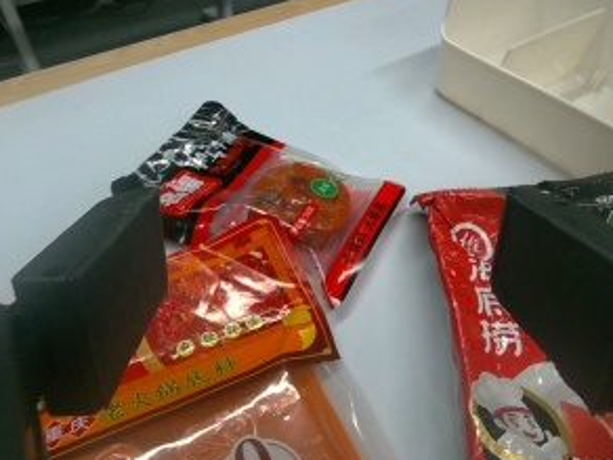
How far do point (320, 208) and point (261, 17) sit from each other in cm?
32.9

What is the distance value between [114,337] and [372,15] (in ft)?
1.639

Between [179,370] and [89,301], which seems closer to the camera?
[89,301]

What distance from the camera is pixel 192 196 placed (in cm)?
27.3

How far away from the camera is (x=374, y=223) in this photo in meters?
0.272

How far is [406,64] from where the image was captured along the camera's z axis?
1.399 feet

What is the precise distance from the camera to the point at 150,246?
0.307 feet

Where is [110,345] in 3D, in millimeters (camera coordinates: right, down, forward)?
(-34, 20, 77)

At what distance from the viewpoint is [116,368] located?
7.9 cm

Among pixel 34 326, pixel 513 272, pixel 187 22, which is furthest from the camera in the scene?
pixel 187 22

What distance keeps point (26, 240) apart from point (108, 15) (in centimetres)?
201.9

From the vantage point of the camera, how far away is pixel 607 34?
0.381 meters

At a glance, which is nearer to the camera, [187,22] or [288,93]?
[288,93]

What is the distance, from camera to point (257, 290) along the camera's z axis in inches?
9.27

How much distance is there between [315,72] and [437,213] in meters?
0.211

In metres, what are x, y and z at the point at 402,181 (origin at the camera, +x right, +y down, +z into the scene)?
(0.065, -0.033, 0.314)

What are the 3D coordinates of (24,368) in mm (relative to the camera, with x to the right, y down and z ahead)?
(-39, 19, 62)

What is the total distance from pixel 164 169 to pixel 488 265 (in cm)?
20.1

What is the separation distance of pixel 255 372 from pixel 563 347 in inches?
5.60

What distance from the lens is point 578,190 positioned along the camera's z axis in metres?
0.269

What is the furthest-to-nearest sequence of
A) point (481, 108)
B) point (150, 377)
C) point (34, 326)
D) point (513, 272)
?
point (481, 108), point (150, 377), point (513, 272), point (34, 326)

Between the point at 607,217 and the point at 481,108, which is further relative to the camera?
the point at 481,108

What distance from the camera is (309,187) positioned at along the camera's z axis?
0.899 feet
